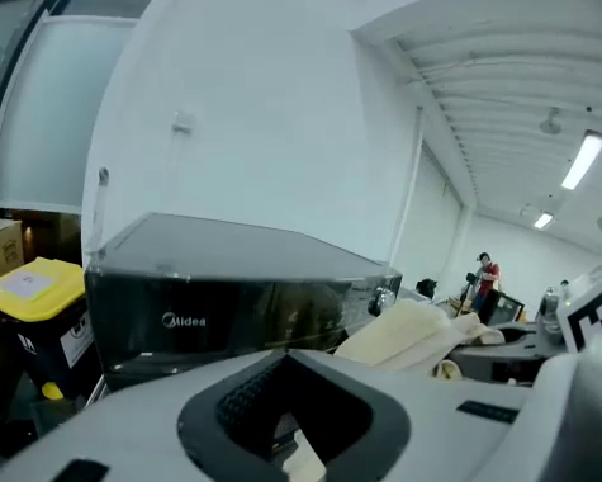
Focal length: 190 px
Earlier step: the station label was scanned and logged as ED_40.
Verify: point (214, 122) has smaller depth from the camera than point (192, 234). Write 1 for yes and 0 for no. Answer: 0
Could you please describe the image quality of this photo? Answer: Somewhat soft, with wide-angle distortion
Pick the farther one: point (332, 301) or point (184, 259). Answer: Point (332, 301)
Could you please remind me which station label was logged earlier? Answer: ED_40
Is point (342, 258) set back farther from the camera than point (207, 104)? Write 1 for yes and 0 for no. Answer: 0
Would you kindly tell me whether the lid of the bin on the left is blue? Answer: No, the lid of that bin is yellow.
Verify: point (311, 217) has smaller depth from the camera than the machine at (233, 293). Write 1 for yes and 0 for no. Answer: 0
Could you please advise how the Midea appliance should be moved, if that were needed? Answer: Please make sure it is unplugged and empty, then support it firmly from underneath with both hands.
